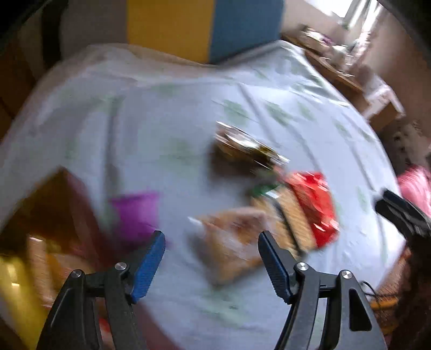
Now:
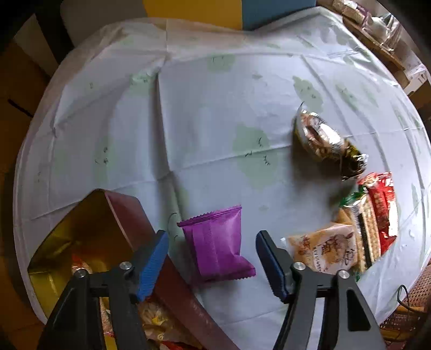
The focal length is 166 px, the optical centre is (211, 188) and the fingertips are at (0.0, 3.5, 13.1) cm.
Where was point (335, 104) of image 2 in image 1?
[261, 120]
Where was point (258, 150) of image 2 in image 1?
[183, 154]
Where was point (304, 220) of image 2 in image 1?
[215, 205]
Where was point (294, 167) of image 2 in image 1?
[212, 167]
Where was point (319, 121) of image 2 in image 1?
[238, 132]
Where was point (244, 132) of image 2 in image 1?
[175, 141]
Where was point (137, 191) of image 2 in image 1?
[88, 180]
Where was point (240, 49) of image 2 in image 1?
[195, 79]
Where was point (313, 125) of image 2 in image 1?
[230, 134]
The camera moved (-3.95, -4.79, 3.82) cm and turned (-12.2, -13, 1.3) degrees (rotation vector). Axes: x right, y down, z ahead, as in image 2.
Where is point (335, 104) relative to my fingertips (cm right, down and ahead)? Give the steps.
In image 1: (261, 120)
Lens distortion: too large to triangulate
Depth ≈ 16.2 cm
Right of the camera ≈ 17.3 cm
Down from the camera ≈ -11.7 cm
Offset = (right, down, depth) − fingertips = (17.3, -11.7, 16.2) − (0.0, 3.5, 13.1) = (17.3, -15.2, 3.1) cm
Between the fingers? no
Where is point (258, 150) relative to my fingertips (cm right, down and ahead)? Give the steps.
In image 1: (183, 154)
Lens distortion: too large to triangulate
Depth ≈ 15.4 cm
Right of the camera ≈ 4.6 cm
Down from the camera ≈ -3.6 cm
Offset = (right, down, depth) − fingertips = (4.6, -3.6, 15.4) − (0.0, 3.5, 13.1) = (4.6, -7.1, 2.3) cm
Between the fingers? no
